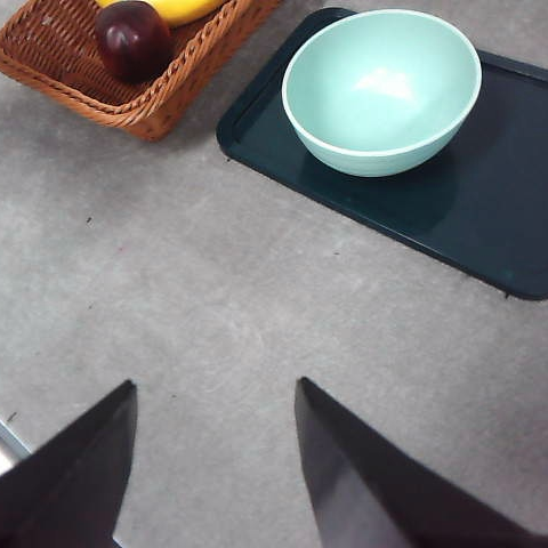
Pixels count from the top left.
Operator: I need to line up with the tray seen at (x=490, y=218). How far sideways, in centimeters?
Robot: Right 17 centimeters
Operator: I need to line up with the wicker basket seen at (x=69, y=63). How far sideways, in centimeters?
Robot: Left 13 centimeters
Operator: I need to line up with the plum seen at (x=133, y=38). How far sideways, in centimeters?
Robot: Left 6 centimeters
Operator: In the eye-in-hand camera, how far vertically is the wicker basket seen at (x=69, y=63) from the gripper's approach line, in centimeters?
Robot: Up 8 centimeters
Operator: Wrist camera view: which way, up or down, to aim the gripper at the plum seen at (x=133, y=38)?
Robot: Up
Operator: How far does the TCP still need to travel forward to reach the level of the plum seen at (x=133, y=38), in centimeters?
Robot: 34 centimeters
Operator: What is the projected distance from the fingertips to the wicker basket seen at (x=69, y=63) along the approach direction, in centimeters?
Robot: 42 centimeters
Operator: Depth to the tray seen at (x=490, y=218), please. Report lengths in centimeters.
Robot: 33 centimeters
